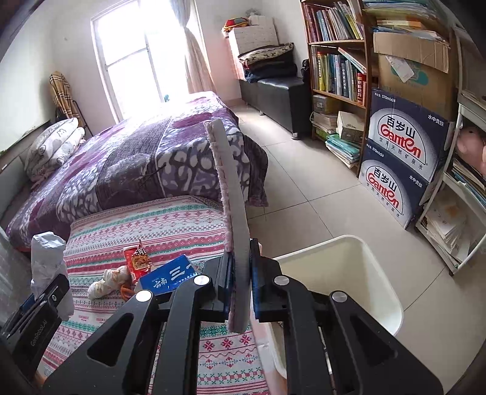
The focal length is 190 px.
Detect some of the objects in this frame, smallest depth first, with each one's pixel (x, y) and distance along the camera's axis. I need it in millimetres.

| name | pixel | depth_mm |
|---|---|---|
| blue box | [167, 277] | 272 |
| red snack bag | [139, 264] | 289 |
| white plastic bin | [346, 263] | 340 |
| purple bed | [168, 153] | 525 |
| blue cardboard box | [402, 191] | 526 |
| pillow | [268, 52] | 1320 |

